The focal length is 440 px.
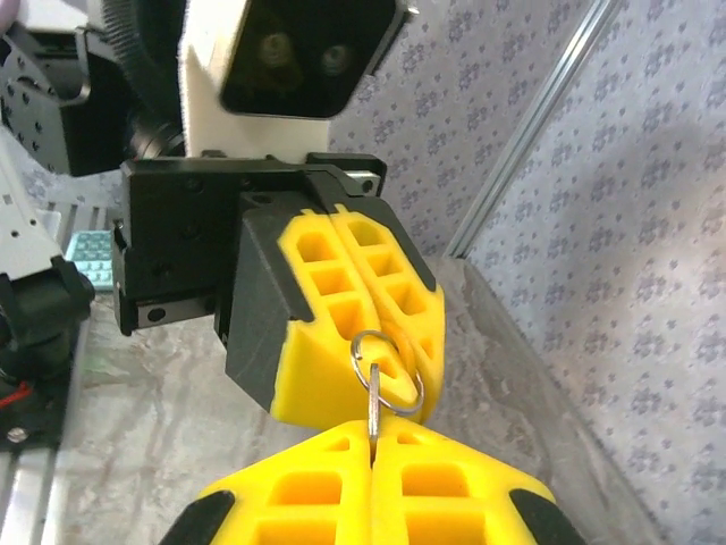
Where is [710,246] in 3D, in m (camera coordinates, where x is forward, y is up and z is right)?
(0.603, 0.036, 0.476)

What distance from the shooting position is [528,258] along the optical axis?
88.5 centimetres

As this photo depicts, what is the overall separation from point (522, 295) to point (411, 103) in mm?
432

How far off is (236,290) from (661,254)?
71.7cm

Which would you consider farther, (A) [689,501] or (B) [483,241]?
(B) [483,241]

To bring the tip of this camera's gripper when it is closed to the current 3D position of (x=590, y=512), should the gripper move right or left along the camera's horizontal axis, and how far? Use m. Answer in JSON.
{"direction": "right", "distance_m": 0.307}

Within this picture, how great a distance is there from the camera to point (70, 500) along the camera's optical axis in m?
0.407

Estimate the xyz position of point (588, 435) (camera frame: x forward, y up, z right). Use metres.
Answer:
(0.713, -0.264, 0.363)

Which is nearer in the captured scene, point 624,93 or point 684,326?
point 684,326

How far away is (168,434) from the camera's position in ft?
1.585

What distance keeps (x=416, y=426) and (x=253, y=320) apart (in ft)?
0.195

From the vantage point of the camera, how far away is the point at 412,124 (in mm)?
796

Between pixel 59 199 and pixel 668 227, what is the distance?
3.060 ft

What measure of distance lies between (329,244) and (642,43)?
2.673ft

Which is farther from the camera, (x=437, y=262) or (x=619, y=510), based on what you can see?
(x=437, y=262)

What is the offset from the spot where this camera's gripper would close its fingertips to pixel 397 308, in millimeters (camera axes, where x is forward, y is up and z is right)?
(29, 26, 8)

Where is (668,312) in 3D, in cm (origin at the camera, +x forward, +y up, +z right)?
(64.6, -5.8, 44.8)

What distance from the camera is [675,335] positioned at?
635mm

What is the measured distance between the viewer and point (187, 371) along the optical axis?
54.9 cm

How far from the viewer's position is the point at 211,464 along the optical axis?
475 mm

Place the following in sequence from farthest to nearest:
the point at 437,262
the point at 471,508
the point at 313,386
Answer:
1. the point at 437,262
2. the point at 313,386
3. the point at 471,508

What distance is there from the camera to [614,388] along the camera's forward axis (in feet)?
2.331

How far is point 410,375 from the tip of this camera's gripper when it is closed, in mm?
24

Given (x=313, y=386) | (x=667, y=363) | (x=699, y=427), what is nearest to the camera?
(x=313, y=386)

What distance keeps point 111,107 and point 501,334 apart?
76.2 centimetres

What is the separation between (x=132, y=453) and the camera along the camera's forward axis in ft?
1.494

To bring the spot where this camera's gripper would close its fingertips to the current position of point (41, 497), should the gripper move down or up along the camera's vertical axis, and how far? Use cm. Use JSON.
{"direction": "down", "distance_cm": 17.0}
